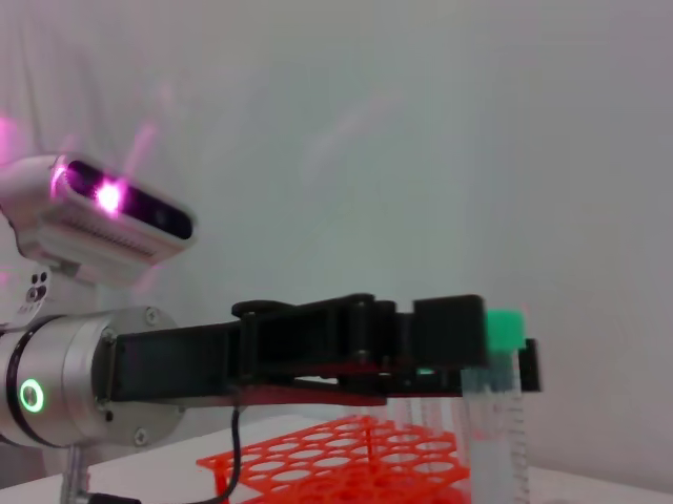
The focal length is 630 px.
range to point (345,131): 0.769 meters.
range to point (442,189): 0.672 meters.
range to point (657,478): 0.539 meters.
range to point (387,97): 0.713 meters.
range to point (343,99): 0.764 meters.
